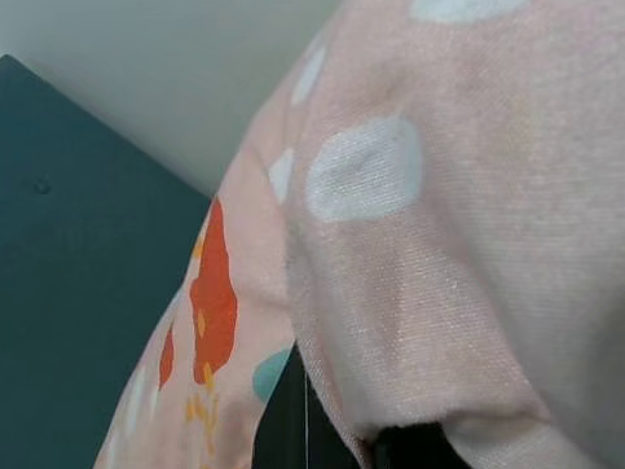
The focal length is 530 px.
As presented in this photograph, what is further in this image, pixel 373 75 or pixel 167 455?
pixel 167 455

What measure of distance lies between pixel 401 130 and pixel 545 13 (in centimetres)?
2.1

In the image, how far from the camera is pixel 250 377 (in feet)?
0.417

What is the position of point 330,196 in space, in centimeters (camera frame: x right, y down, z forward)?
(0.2, -0.5, 7.2)

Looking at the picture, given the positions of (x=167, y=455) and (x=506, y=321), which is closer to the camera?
(x=506, y=321)

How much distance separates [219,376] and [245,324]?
0.062 ft

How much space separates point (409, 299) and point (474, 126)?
0.074ft

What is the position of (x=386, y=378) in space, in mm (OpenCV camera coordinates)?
(9, 18, 66)

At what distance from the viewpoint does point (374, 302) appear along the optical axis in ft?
0.221

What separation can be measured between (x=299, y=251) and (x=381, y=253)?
0.014 meters

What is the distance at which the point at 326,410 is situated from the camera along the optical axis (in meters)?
0.072

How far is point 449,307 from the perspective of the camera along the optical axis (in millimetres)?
65

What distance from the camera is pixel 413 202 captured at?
0.217 feet

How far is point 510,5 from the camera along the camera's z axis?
64 millimetres

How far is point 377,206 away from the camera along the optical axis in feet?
0.226

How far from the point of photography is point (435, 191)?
64 mm

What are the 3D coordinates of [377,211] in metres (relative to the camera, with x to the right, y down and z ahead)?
(0.008, -0.003, 0.069)

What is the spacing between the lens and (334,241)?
0.071m

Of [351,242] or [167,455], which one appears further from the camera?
[167,455]

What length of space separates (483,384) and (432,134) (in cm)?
3.1
